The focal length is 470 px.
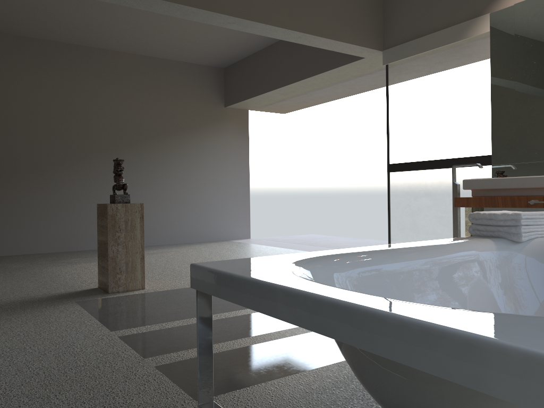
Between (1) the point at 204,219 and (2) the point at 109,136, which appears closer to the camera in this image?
(2) the point at 109,136

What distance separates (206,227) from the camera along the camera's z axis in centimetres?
800

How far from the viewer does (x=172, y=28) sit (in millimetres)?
6283

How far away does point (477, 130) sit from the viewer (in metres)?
6.64

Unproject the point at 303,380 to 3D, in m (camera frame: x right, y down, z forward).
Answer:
(0.12, 0.72, 1.86)

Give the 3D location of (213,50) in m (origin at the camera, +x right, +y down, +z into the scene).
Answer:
(-0.89, -2.28, 7.21)

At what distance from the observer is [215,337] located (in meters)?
2.45

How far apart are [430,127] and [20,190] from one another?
6081 millimetres

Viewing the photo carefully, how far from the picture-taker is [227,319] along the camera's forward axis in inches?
111

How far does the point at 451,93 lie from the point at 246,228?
13.3 feet

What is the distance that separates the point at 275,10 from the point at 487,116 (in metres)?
3.74

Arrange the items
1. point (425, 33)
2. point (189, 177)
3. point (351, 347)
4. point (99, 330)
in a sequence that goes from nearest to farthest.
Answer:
point (351, 347)
point (99, 330)
point (425, 33)
point (189, 177)

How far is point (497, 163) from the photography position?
13.4 feet

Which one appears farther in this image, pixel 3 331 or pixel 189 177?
pixel 189 177

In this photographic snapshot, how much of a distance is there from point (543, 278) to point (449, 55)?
9.04 m

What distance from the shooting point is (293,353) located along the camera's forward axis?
218 centimetres

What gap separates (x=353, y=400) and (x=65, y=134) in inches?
246

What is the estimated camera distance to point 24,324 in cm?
278

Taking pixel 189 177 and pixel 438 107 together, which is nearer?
pixel 438 107

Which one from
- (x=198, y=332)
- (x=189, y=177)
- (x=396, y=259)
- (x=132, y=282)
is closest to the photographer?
(x=198, y=332)

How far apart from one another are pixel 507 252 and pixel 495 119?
2.20 m

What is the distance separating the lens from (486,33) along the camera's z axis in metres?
9.30

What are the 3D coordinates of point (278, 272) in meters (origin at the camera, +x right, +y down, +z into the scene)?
(0.02, 0.21, 1.37)
